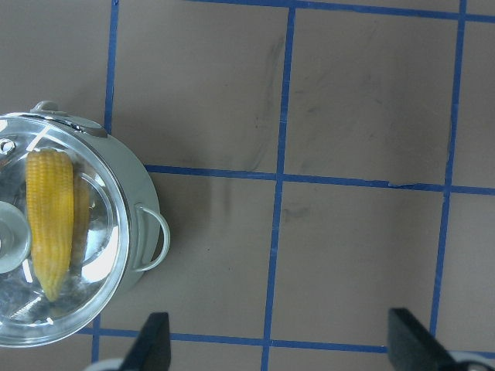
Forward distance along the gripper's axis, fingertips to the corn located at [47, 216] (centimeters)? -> roughly 23.9 cm
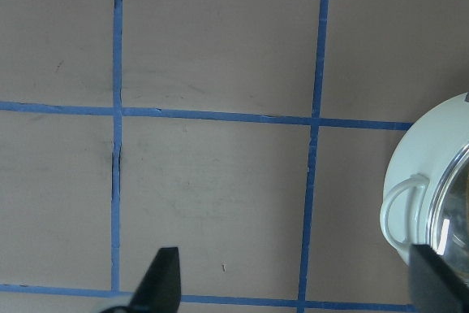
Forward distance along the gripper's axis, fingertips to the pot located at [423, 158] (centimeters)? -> roughly 20.7 cm
